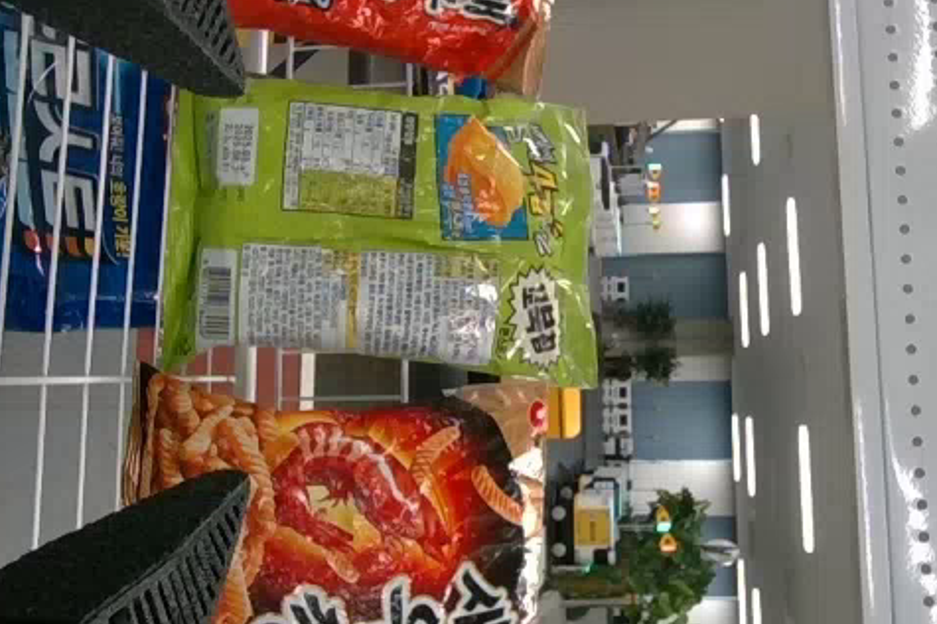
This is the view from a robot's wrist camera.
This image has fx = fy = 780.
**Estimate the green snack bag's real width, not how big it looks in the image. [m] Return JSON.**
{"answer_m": 0.133}

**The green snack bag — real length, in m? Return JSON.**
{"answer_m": 0.218}

